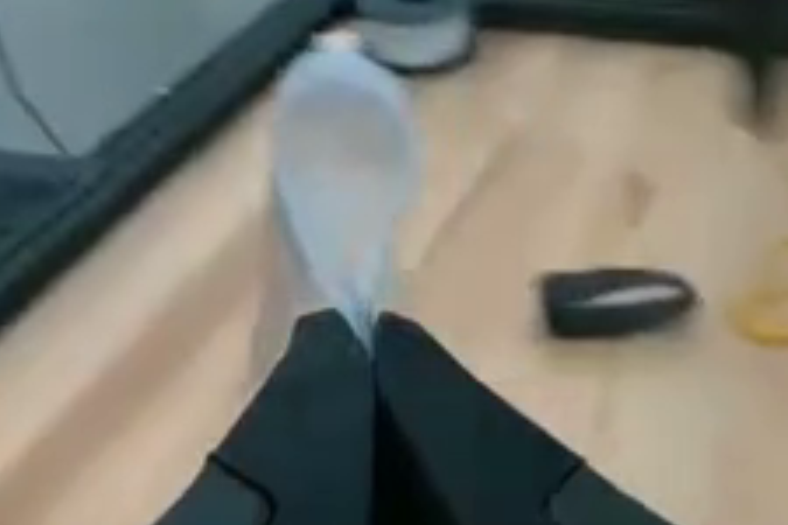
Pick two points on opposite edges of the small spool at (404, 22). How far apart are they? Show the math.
Physical size ≈ 6.4 cm
Opposite edges: (358, 22), (474, 22)
Size in pixels = 474 - 358 = 116 px
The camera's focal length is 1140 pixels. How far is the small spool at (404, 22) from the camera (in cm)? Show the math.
Depth = focal length · physical size / size in pixels = 1140 · 6.4 / 116 = 62.9 cm
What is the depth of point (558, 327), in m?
0.417
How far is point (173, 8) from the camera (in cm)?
288.9
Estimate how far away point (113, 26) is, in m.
2.839
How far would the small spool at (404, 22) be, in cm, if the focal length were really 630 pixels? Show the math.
Depth = focal length · physical size / size in pixels = 630 · 6.4 / 116 = 34.8 cm
